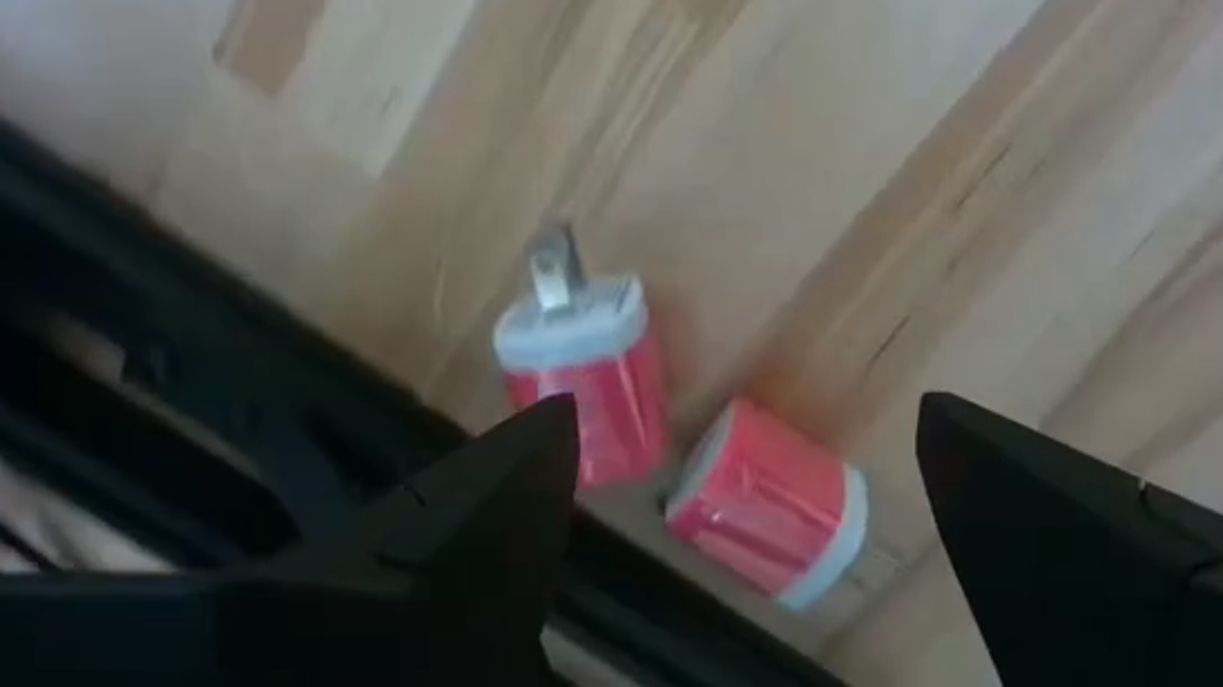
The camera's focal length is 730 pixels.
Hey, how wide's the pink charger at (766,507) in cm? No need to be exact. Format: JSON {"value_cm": 4}
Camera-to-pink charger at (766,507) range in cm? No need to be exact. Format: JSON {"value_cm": 15}
